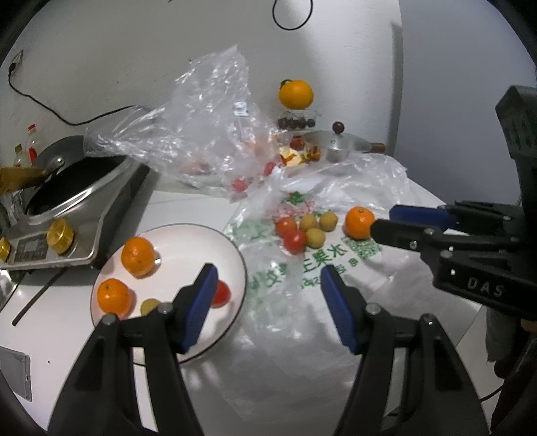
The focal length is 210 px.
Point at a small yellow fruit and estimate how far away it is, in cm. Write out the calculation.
Location: (315, 236)
Endpoints: (315, 227), (315, 248)
Apparent span = 248 - 227 = 21 px
True span ≈ 2.6 cm
Distance = focal length · true span / apparent span = 210 · 2.6 / 21 = 26.0 cm
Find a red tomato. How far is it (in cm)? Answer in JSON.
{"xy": [222, 295], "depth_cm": 17.3}
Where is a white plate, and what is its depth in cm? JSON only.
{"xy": [185, 247], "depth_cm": 23.8}
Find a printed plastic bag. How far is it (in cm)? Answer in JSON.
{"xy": [209, 138], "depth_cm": 31.7}
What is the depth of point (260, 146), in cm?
36.4
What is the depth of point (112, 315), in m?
0.062
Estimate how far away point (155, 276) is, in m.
0.207
